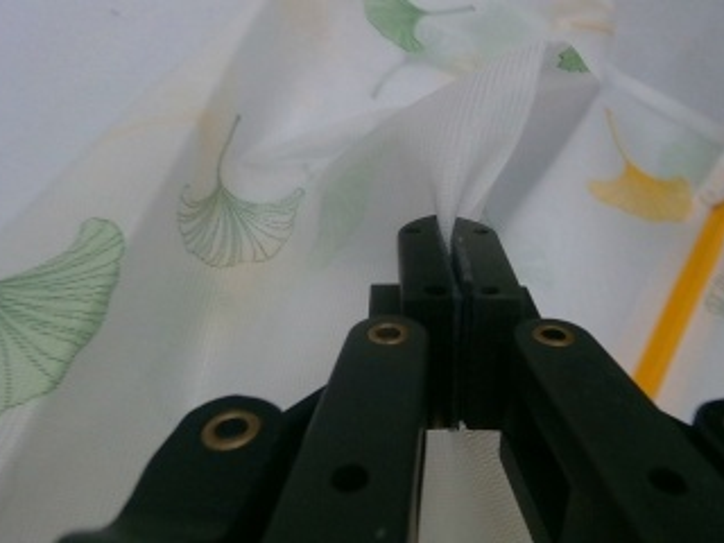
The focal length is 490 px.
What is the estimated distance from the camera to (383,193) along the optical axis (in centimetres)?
17.6

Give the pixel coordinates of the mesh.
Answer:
[496,136]

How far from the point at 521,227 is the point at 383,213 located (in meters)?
0.06

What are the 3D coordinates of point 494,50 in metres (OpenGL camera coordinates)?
(0.066, 0.110, -0.239)

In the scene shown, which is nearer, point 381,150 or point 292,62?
point 381,150

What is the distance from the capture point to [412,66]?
226 millimetres

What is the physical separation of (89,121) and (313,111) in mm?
86

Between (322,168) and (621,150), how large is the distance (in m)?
0.14

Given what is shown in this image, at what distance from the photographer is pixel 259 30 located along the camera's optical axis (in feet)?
0.77

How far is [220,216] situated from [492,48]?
6.23 inches

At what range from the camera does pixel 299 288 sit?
0.17 m

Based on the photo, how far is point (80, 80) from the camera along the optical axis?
0.21m

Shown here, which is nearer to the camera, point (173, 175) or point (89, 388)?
point (89, 388)

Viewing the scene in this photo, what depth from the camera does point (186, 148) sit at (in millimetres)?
196

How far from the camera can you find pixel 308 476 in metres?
0.05

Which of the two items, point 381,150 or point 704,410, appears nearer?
point 704,410

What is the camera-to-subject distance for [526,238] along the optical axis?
0.19 meters

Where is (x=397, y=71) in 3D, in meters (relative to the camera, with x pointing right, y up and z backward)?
(0.016, 0.091, -0.223)
